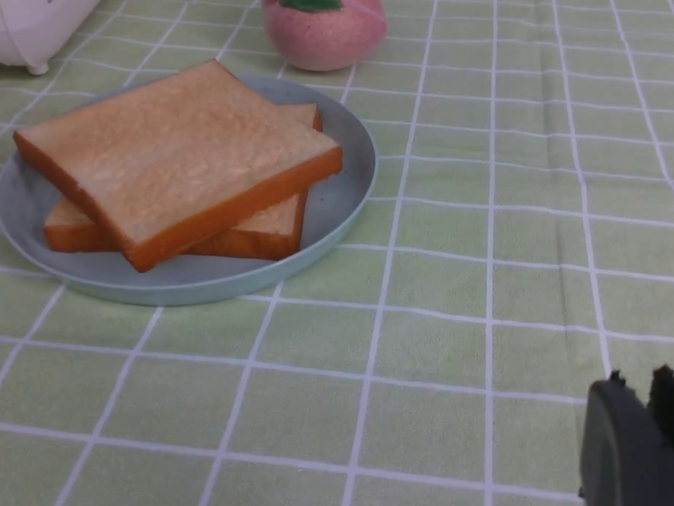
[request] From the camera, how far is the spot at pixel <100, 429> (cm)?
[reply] 25.2 centimeters or so.
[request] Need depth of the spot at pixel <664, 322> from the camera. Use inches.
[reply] Maybe 11.0 inches.
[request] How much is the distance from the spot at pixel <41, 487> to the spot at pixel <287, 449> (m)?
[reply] That's roughly 0.084 meters.
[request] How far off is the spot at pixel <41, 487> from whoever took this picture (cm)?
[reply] Roughly 23.5 centimeters from the viewpoint.
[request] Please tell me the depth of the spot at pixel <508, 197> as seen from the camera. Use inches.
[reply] Maybe 13.6 inches.
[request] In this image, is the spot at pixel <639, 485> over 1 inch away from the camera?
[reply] Yes.
